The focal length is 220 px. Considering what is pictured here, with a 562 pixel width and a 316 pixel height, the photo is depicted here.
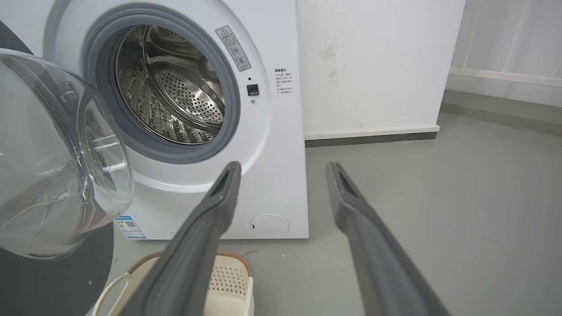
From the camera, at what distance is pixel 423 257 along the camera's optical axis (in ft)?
1.97

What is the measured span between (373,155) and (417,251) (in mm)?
502

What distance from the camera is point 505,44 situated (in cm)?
111.9

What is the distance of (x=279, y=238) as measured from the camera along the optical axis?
2.189 feet

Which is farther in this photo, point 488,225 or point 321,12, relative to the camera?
point 321,12

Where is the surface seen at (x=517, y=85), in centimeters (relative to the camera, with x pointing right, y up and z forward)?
(140.4, 42.4, 120.3)

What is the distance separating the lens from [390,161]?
980 millimetres

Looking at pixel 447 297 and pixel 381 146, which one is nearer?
pixel 447 297

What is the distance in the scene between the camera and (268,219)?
620mm

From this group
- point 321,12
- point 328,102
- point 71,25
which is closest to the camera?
point 71,25

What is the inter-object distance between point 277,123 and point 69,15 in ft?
1.46

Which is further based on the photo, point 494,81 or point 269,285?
point 494,81

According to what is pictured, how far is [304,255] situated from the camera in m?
0.65

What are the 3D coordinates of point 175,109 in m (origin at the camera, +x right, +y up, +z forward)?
(-0.403, 0.186, 0.847)

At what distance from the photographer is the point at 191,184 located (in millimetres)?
583

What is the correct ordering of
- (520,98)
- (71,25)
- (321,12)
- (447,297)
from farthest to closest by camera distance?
(520,98)
(321,12)
(447,297)
(71,25)

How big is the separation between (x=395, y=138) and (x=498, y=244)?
611mm

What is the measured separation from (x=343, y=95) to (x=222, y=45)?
728 millimetres

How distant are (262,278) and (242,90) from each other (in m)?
0.50

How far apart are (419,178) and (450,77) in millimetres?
944

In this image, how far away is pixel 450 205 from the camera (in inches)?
29.06

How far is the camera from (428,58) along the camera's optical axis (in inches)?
35.07

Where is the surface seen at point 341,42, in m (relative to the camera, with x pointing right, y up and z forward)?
(0.257, 0.470, 0.883)
